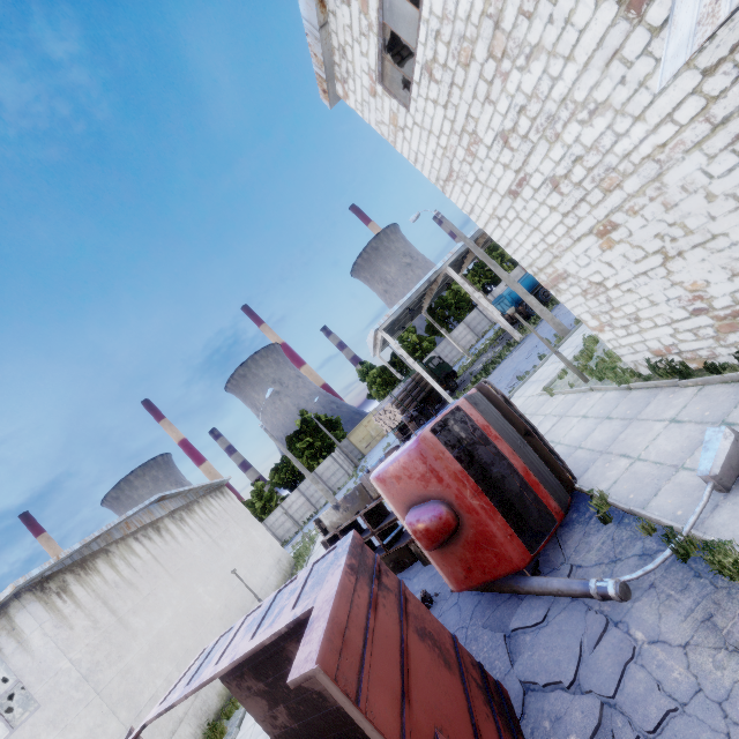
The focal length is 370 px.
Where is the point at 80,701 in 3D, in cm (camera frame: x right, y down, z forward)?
(-870, 998, 1111)

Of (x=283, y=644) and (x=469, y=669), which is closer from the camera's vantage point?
(x=469, y=669)

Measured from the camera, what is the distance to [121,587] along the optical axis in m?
14.5

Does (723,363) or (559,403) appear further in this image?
(559,403)

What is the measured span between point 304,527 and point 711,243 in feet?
144

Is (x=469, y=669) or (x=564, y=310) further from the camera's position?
(x=564, y=310)

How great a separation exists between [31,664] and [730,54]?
20.1 metres

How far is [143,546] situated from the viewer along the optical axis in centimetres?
1697

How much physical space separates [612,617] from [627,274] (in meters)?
5.95

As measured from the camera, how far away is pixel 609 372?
10.4 m

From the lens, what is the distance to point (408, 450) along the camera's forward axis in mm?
6871

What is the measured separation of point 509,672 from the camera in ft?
17.8

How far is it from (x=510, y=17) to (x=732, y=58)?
289cm

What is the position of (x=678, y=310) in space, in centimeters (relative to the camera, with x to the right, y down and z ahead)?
(582, -112, 696)

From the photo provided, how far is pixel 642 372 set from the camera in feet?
30.1

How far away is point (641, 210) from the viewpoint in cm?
604

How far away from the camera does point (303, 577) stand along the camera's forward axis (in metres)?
5.54

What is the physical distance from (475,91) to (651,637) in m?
8.68

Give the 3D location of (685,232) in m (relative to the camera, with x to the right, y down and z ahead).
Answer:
(4.92, -2.13, 5.76)

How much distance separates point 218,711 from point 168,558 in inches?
264

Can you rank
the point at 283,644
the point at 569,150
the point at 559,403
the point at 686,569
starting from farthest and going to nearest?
1. the point at 559,403
2. the point at 283,644
3. the point at 569,150
4. the point at 686,569

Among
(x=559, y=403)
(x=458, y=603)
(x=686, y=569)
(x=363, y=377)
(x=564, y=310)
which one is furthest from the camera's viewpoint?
(x=363, y=377)

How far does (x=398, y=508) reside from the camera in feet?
24.1
